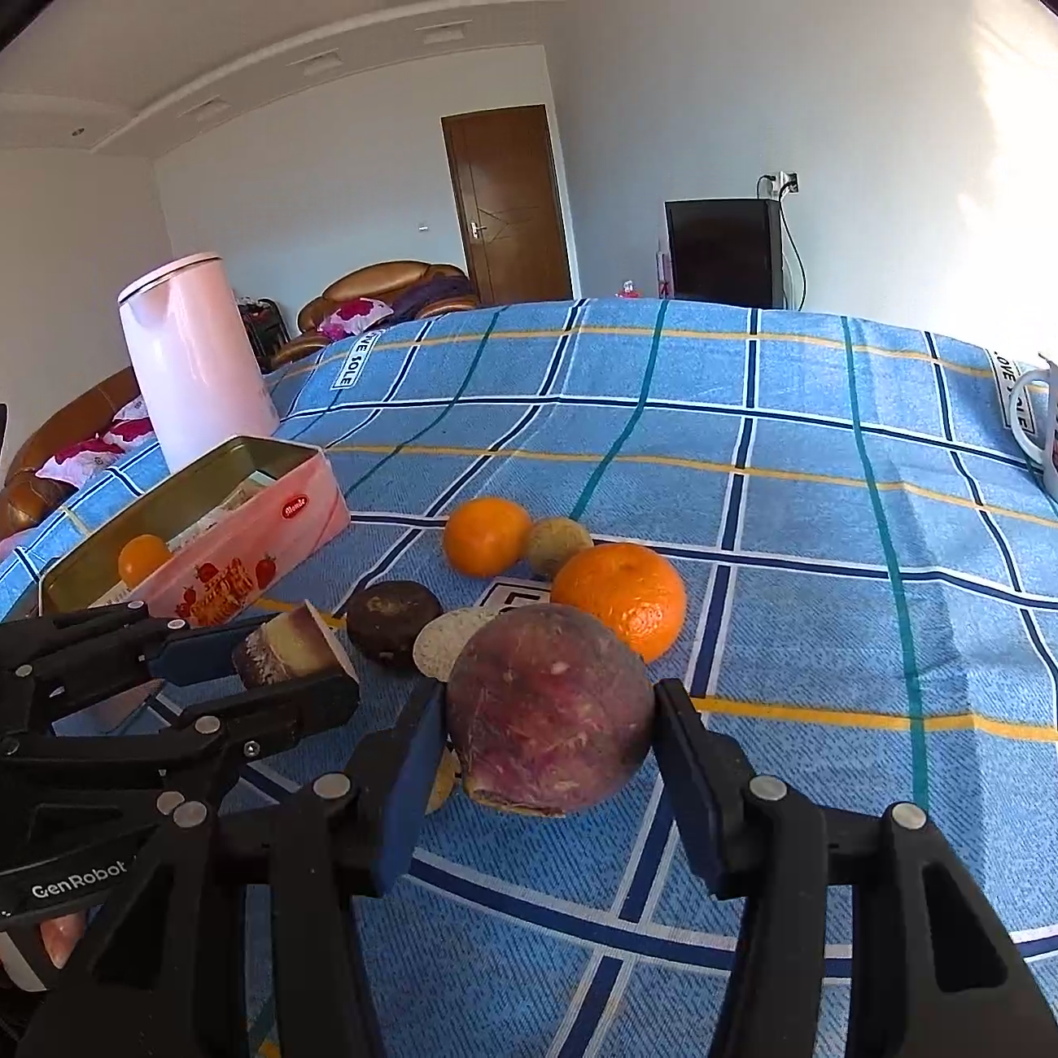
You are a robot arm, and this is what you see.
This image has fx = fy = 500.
**Is the width of the round purple-brown fruit seen at (550, 703) shorter than 26 mm?**
no

**In terms of the image's left and right, which way does the dark brown fruit seen at (387, 615) go to reach the round purple-brown fruit seen at (550, 703)?**
right

**If the round purple-brown fruit seen at (550, 703) stays put, does the dark brown fruit seen at (387, 615) need a nudge closer to the camera or farther from the camera to meet it?**
closer

